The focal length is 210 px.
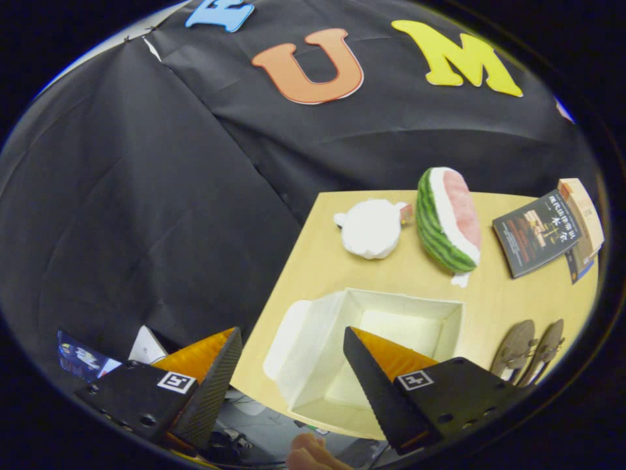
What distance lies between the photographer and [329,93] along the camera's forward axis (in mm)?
511

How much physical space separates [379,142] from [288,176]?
43.5 cm

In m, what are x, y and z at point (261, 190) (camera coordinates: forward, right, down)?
(0.922, -0.234, -0.235)

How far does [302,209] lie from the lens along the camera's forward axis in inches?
41.10

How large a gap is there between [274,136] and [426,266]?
0.716 m

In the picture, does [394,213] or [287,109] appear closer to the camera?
[394,213]

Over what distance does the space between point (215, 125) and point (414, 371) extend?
37.33 inches

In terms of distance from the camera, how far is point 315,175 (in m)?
0.835

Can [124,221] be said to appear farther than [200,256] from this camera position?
No

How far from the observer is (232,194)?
0.824m

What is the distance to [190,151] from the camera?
63.7cm

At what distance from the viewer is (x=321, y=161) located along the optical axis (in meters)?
0.764

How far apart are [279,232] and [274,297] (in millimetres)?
544

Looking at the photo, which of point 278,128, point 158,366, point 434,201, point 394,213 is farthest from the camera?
point 278,128

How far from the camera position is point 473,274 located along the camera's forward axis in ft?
1.236

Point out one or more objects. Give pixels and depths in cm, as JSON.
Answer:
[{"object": "storage box", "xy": [403, 325], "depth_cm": 37.0}, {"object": "white plush toy", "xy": [370, 228], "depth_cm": 46.9}, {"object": "watermelon-slice toy", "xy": [448, 219], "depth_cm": 36.2}, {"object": "tabletop", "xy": [319, 262], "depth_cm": 59.4}]

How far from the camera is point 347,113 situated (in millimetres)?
560

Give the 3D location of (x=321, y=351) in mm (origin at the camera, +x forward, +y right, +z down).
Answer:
(266, 15, 197)
